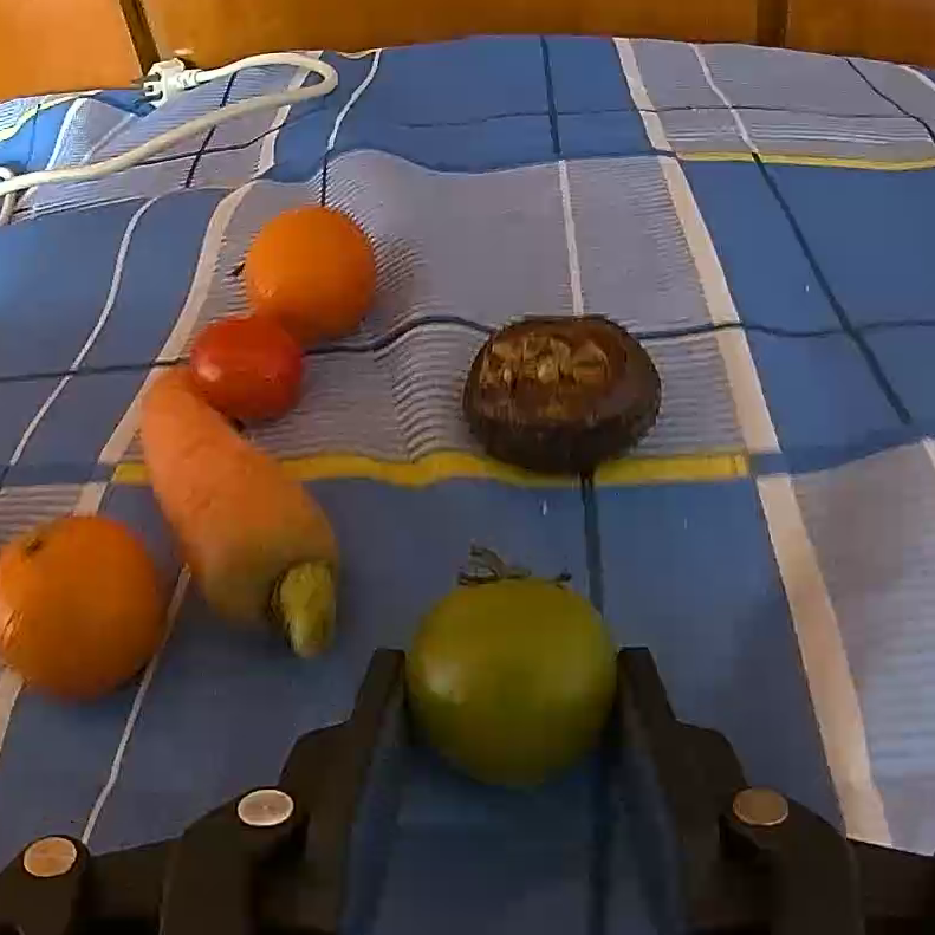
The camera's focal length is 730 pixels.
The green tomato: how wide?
about 33 millimeters

